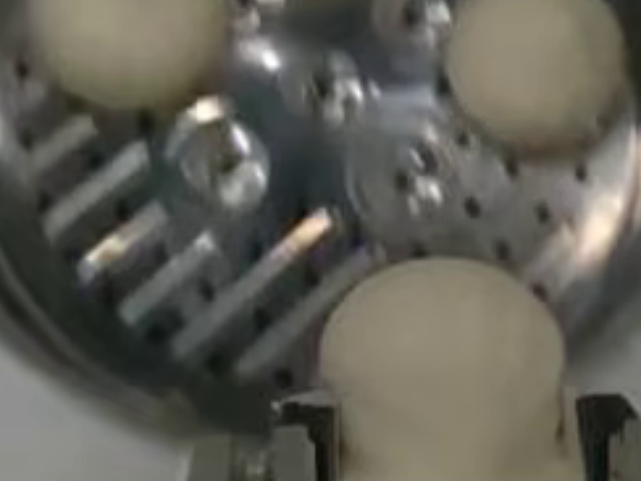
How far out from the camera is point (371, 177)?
1.146 ft

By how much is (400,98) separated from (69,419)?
0.260 meters

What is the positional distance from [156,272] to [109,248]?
2.0 centimetres

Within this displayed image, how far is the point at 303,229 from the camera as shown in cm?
34.7

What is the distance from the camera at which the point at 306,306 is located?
0.343 m

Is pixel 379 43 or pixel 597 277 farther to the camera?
pixel 379 43

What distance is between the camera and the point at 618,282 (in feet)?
0.987

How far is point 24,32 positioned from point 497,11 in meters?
0.185

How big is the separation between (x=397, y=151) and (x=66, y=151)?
130 mm

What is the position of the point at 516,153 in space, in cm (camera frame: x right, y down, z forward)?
(8.0, -3.5, 34.6)

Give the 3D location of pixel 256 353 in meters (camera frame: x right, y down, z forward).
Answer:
(-0.024, 0.043, 0.342)

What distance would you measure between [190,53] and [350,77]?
0.065 m

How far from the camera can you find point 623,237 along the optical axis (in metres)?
0.317

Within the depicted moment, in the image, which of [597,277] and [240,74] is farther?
[240,74]

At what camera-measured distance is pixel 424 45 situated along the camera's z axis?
355 millimetres

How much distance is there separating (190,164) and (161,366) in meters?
0.079

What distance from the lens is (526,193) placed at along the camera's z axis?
1.141 ft

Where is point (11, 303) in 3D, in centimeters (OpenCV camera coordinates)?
(-10.1, 2.0, 29.8)

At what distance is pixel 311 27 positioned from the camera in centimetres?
35.7

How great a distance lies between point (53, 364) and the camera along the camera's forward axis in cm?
28.3
